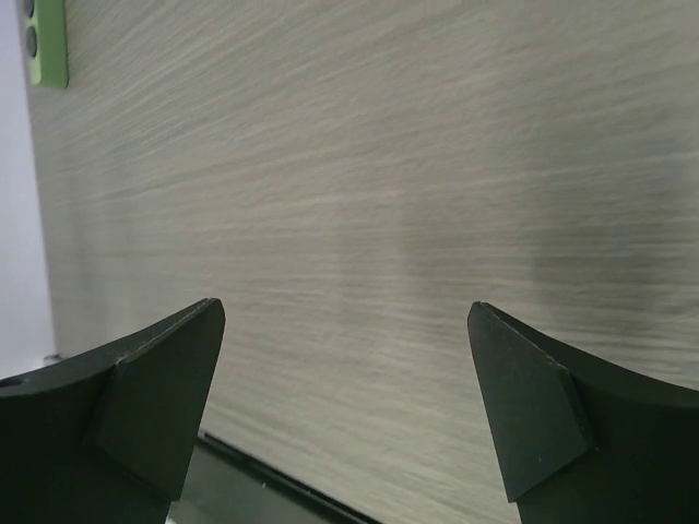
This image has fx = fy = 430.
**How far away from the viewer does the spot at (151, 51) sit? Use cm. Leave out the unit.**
38.8

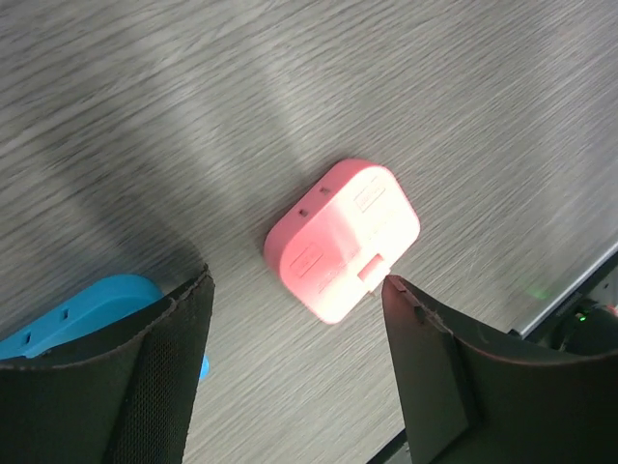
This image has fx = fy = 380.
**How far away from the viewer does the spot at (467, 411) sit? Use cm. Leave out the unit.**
7.6

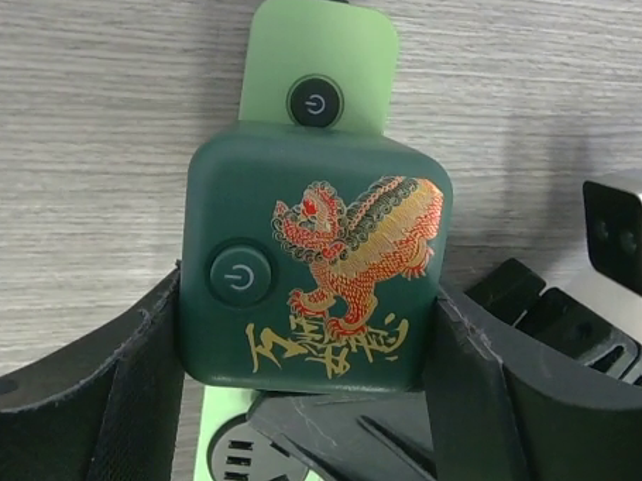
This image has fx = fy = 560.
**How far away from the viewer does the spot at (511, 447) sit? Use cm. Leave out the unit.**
7.3

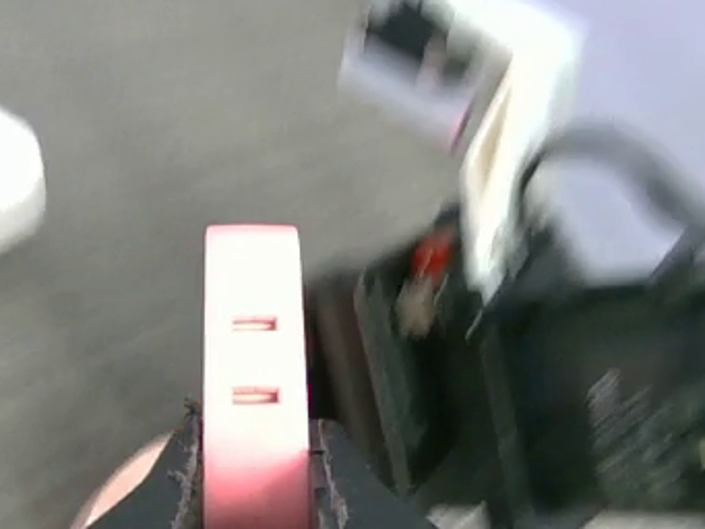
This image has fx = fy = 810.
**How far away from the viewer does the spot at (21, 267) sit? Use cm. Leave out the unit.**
28.3

